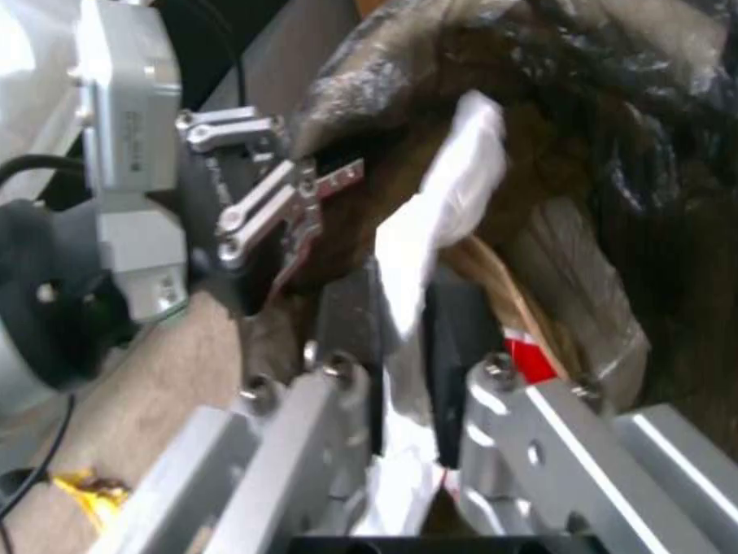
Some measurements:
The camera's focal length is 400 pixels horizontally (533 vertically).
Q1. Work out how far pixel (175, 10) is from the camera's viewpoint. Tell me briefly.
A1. Pixel (175, 10) sits 0.598m from the camera.

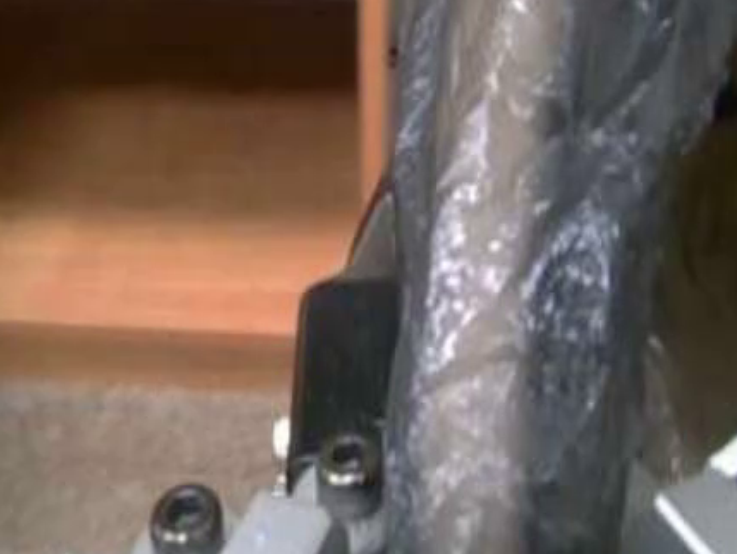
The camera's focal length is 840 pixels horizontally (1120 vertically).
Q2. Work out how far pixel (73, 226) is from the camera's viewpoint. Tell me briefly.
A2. Pixel (73, 226) sits 0.623m from the camera.

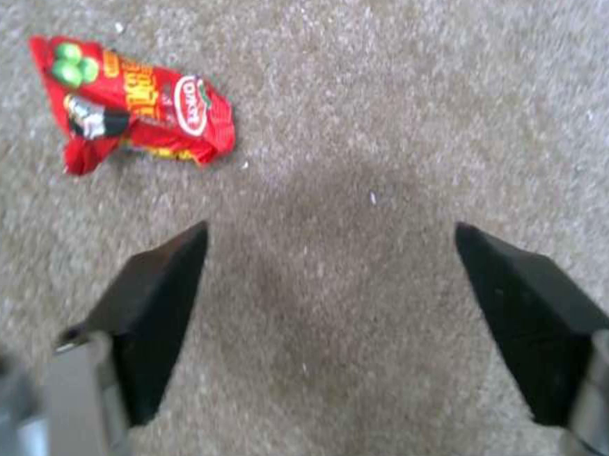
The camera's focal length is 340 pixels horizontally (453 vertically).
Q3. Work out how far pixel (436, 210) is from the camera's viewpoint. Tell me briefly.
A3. Pixel (436, 210) sits 0.160m from the camera.

